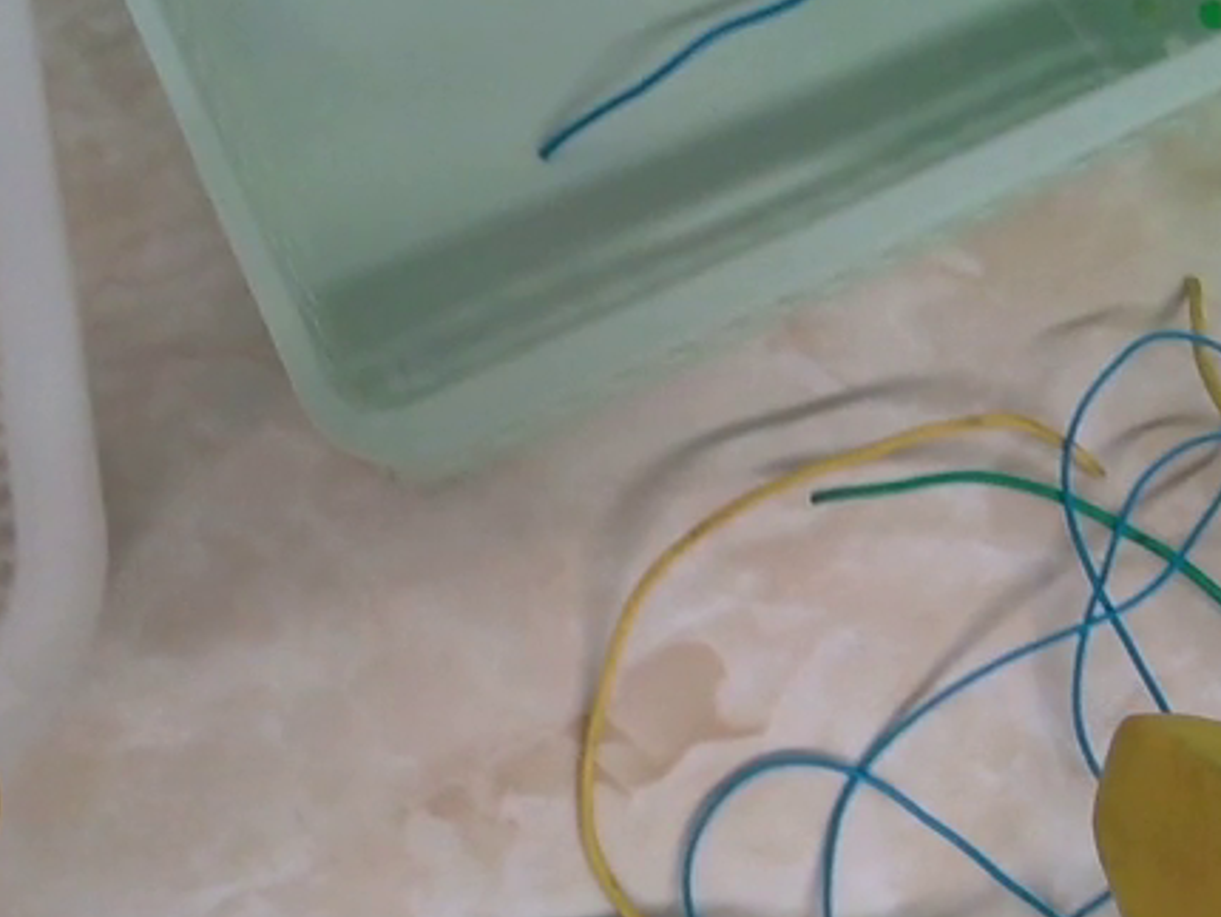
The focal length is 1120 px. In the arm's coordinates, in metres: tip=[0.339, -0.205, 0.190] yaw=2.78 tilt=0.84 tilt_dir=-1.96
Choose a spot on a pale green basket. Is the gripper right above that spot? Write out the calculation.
Pale green basket: at (498, 379)
Spot straight below the gripper: (515, 793)
Gap right in the image ~ -0.006 m
Gap up in the image ~ 0.068 m
Image right, in the arm's axes = (cos(yaw), sin(yaw)) = (cos(2.78), sin(2.78)) = (-0.935, 0.354)
Image up, in the arm's axes = (-sin(yaw), cos(yaw)) = (-0.354, -0.935)
Move = gap right * image right + gap up * image up = -0.006 * (-0.935, 0.354) + 0.068 * (-0.354, -0.935) = (-0.018, -0.066) m
Target = tip + move = (0.339, -0.205) + (-0.018, -0.066) = (0.321, -0.271) m
Length of the move = sqrt((-0.018)**2 + (-0.066)**2) = 0.068 m
Lined up (within 0.02 m)? 0.068 >= 0.02, so no
